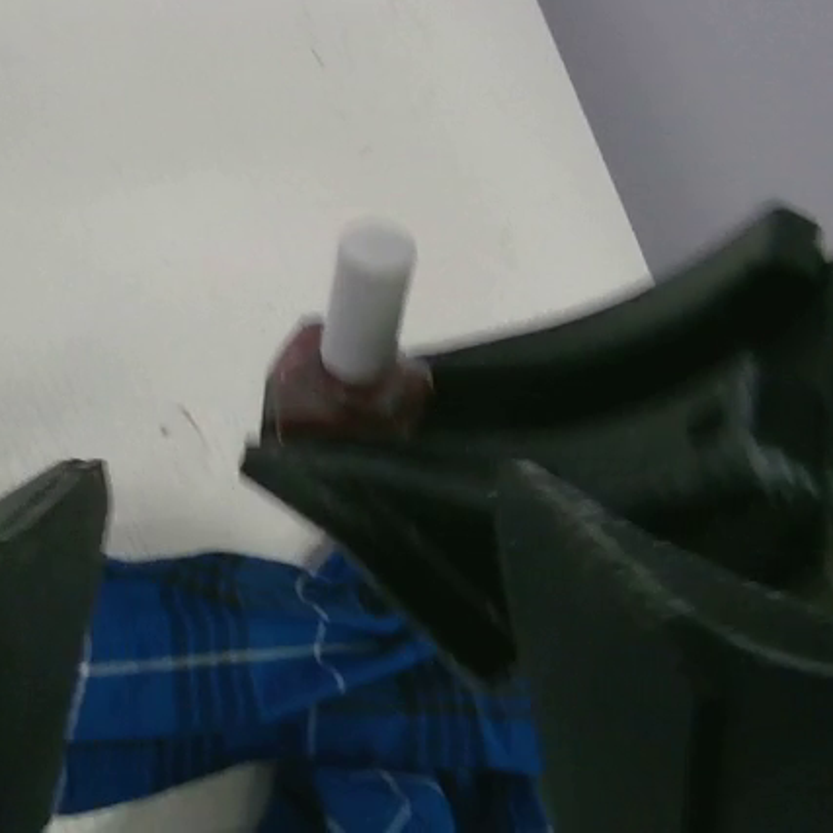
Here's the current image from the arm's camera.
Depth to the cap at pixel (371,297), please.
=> approx. 16.0 centimetres
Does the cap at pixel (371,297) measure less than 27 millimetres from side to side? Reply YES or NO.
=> YES
